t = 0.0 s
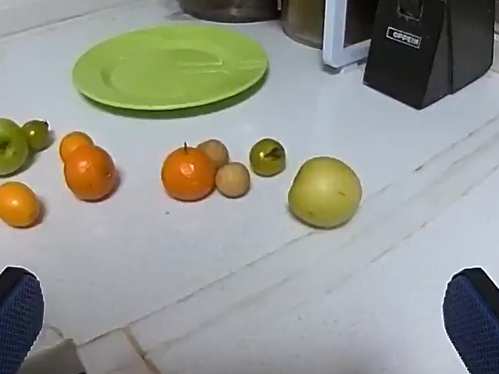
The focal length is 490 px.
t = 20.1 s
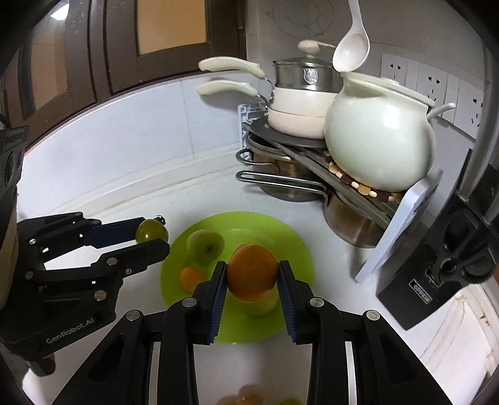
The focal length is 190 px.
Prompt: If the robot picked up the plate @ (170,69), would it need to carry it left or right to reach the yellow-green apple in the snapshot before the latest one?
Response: Right.

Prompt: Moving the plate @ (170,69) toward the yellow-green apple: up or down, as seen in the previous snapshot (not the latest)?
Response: Down.

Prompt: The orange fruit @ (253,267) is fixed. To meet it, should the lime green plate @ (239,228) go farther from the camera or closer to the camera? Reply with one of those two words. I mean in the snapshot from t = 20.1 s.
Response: Closer.

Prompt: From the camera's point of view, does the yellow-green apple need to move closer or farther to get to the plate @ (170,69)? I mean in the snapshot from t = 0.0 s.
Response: Farther.

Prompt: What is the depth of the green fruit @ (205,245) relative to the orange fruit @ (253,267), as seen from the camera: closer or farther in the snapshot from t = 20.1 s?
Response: Farther.

